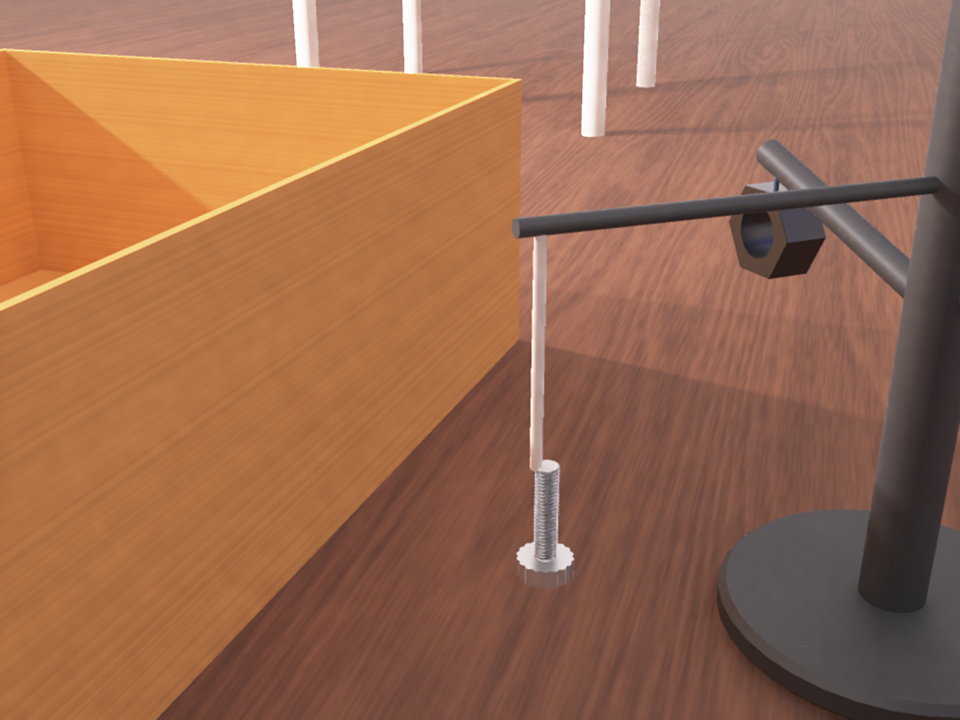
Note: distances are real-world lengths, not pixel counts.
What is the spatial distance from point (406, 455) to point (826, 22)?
2.217 metres

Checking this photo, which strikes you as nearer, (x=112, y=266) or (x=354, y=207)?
(x=112, y=266)

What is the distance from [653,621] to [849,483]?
16.1 cm

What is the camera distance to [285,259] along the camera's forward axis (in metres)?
0.432

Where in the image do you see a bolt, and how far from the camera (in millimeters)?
(545, 552), 360 millimeters

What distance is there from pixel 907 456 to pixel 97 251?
628 millimetres

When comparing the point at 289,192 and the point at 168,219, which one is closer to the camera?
the point at 289,192

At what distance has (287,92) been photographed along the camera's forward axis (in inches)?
28.21

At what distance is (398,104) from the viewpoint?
690 millimetres

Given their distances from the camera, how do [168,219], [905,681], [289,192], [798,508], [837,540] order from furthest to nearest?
[168,219] → [798,508] → [837,540] → [289,192] → [905,681]

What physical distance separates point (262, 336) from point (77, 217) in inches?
18.29

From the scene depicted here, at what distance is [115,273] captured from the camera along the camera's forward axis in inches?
13.31

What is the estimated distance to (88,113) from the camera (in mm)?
782

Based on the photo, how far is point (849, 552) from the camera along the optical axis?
46.6 cm

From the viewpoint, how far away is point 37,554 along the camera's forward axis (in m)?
0.324

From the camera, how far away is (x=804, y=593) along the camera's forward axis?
1.441 ft

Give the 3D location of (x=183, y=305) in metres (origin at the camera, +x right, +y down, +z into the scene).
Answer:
(-0.102, -0.019, 0.373)

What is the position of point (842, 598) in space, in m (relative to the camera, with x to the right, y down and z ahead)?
(0.145, 0.095, 0.436)
